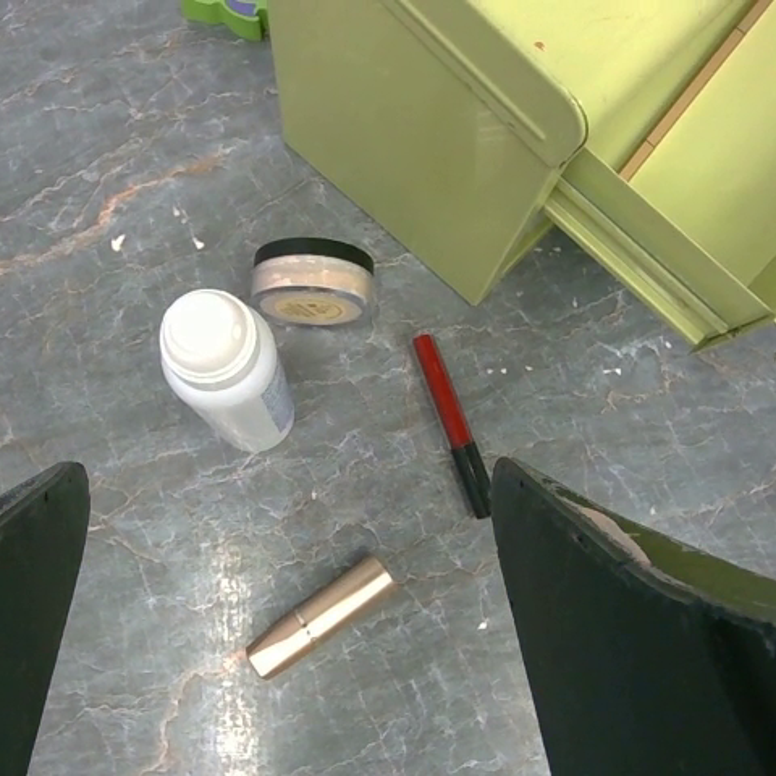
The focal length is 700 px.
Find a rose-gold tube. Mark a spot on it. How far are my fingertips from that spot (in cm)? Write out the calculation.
Where the fingertips would meet: at (286, 477), depth ~ 14.9 cm
Rose-gold tube: at (322, 616), depth ~ 33.8 cm
Forward = object depth - fingertip depth = 33.8 - 14.9 = 18.9 cm
Right of the fingertips ~ 1.5 cm
Down from the fingertips ~ 9.1 cm
Total distance = sqrt(forward**2 + right**2 + down**2) = sqrt(18.9**2 + 1.5**2 + 9.1**2) = 21.0 cm
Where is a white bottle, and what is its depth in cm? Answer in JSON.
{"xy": [227, 369], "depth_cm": 23.7}
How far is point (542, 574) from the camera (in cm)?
11.8
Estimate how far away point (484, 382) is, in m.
0.376
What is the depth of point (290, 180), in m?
0.408
